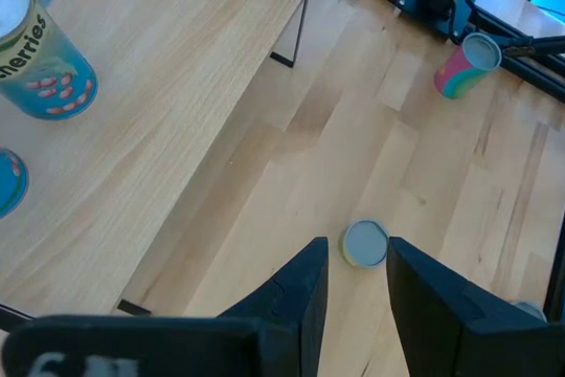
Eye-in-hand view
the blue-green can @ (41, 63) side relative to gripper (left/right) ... left
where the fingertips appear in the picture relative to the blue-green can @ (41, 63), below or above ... below
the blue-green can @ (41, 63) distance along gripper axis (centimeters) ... 16
